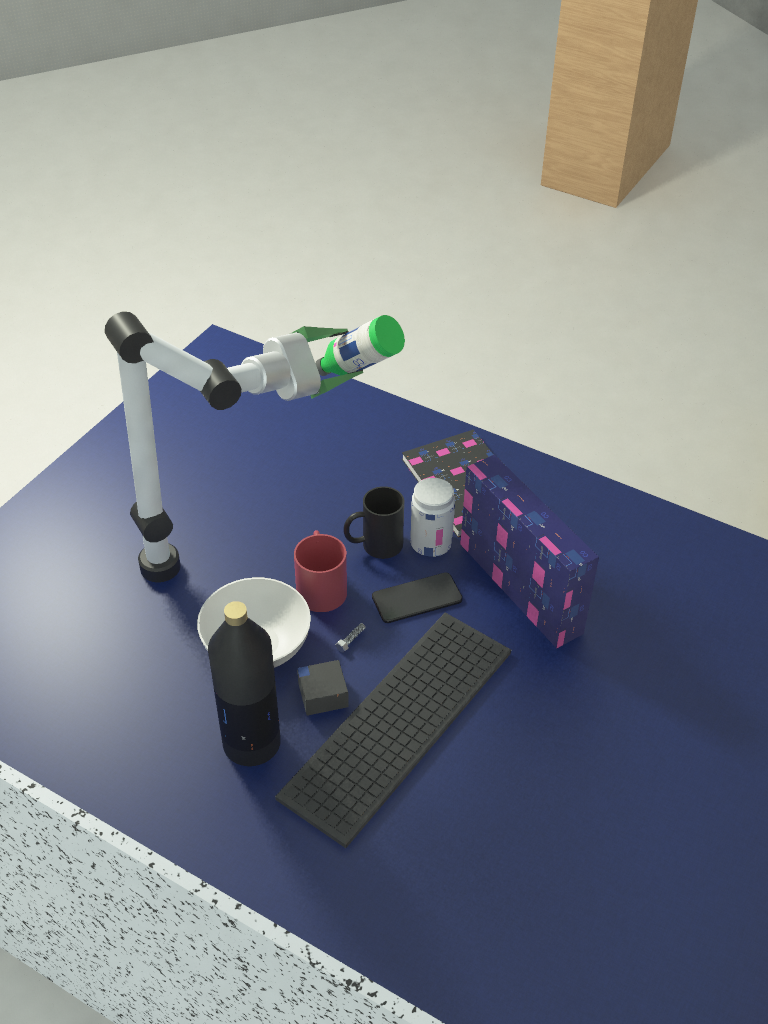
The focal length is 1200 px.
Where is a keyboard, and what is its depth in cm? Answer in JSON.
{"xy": [392, 729], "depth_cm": 182.7}
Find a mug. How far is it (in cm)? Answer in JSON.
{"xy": [380, 522], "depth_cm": 203.0}
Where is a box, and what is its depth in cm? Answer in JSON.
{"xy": [323, 687], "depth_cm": 185.2}
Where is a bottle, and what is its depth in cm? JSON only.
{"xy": [244, 688], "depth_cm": 166.1}
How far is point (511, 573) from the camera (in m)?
1.994
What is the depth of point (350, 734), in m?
1.820
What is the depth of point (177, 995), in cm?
182.2
